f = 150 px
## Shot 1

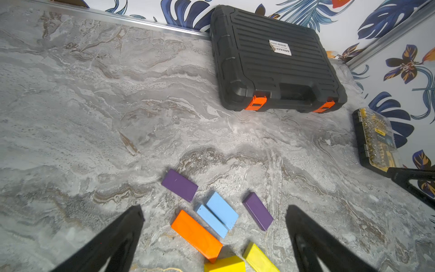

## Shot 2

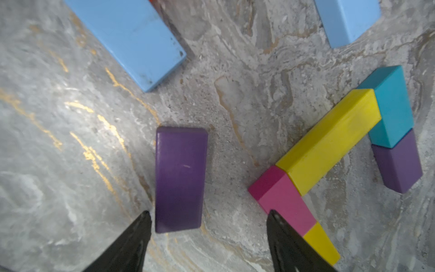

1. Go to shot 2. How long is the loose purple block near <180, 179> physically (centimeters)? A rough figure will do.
6 cm
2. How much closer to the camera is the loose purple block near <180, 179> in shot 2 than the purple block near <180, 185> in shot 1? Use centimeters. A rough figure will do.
17 cm
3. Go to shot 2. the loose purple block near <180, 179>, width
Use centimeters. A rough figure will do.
3 cm
